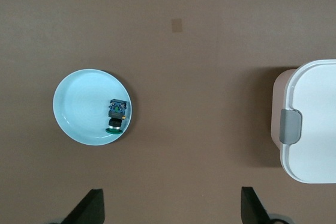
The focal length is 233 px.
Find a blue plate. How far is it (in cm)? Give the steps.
Position in the image: (78, 107)
Endpoints: (52, 107), (131, 107)
Apparent size = 131 − 52 = 79 px
Real size ≈ 18.6 cm
Distance from the camera = focal length × real size / apparent size = 233 × 18.6 / 79 = 54.9 cm
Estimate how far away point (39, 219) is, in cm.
62.7
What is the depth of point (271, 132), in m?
0.570
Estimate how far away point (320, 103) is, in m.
0.413
